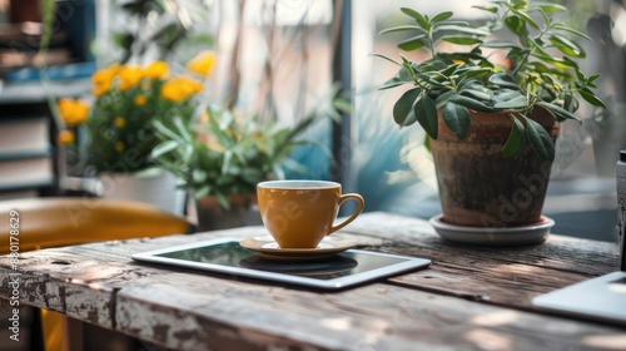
Depth reading at the coffee cup on saucer located at x=303, y=211?
A: 1.45 m
B: 0.98 m
C: 0.67 m
=> A
Which is nearest the camera out of the potted plant located at x=228, y=161 and the digital tablet located at x=284, y=271?
A: the digital tablet
B: the potted plant
=> A
How far back is the point at x=210, y=177 relative to the terracotta pot located at x=490, y=174, as seen by the camera?
A: 0.39 m
B: 0.60 m
=> B
